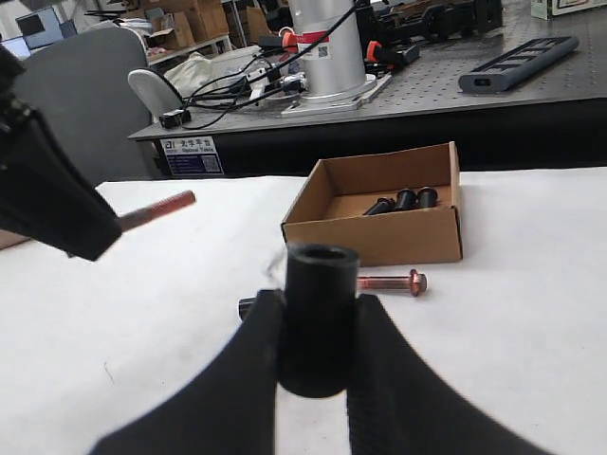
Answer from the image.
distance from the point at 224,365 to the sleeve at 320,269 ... 3.3 cm.
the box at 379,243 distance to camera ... 37.7 cm.
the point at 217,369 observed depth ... 8.1 cm.
